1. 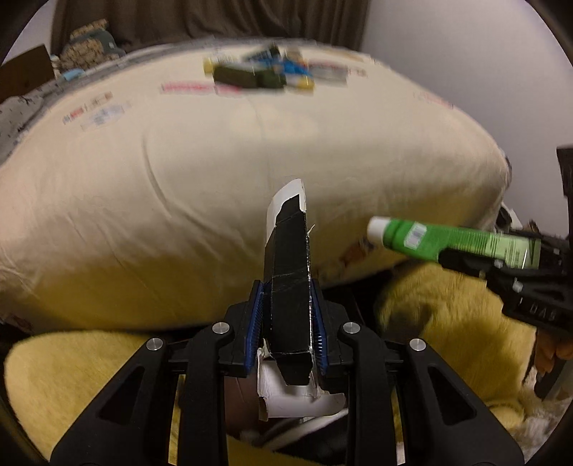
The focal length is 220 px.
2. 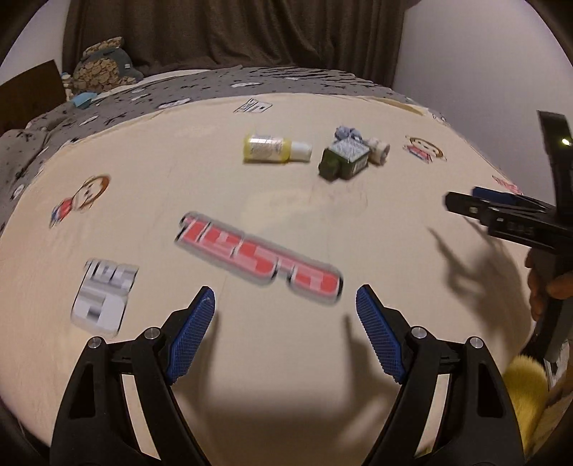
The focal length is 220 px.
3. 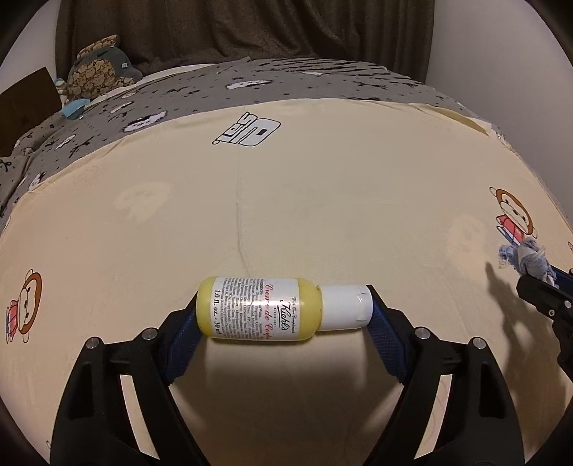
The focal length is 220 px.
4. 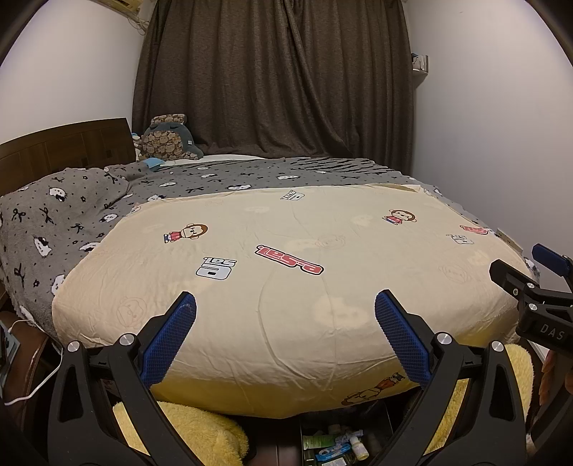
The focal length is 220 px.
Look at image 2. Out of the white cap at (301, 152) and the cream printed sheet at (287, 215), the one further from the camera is the white cap.
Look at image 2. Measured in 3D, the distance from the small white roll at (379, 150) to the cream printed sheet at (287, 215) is 16.3 centimeters.
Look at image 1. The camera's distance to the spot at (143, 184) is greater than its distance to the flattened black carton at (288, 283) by 3.7 centimeters.
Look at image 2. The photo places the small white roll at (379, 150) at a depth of 25.7 centimeters.
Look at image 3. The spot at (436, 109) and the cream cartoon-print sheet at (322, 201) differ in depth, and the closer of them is the cream cartoon-print sheet at (322, 201).
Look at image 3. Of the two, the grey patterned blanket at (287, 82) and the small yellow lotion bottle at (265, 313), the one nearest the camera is the small yellow lotion bottle.
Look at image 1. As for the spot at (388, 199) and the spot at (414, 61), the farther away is the spot at (414, 61).
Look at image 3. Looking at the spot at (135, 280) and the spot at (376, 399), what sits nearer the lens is the spot at (376, 399).
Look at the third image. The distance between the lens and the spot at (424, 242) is 13.9 centimeters.
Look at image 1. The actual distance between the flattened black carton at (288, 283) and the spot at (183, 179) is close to 10.8 centimeters.
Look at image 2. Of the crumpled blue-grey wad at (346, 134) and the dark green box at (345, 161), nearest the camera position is the dark green box.
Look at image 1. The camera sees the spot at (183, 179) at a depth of 14.4 centimeters.
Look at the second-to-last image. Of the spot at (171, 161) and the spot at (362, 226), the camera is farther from the spot at (171, 161).
